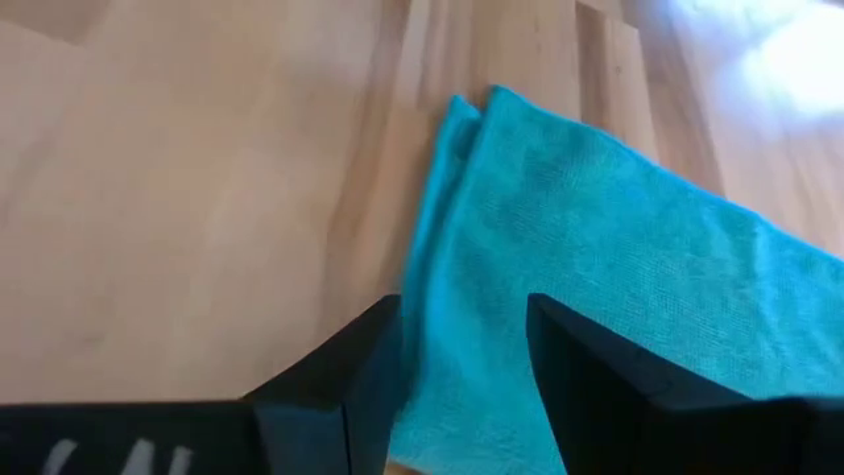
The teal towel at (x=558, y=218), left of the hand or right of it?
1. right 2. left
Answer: 1.
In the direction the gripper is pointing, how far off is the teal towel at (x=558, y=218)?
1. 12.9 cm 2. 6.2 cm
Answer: 2.
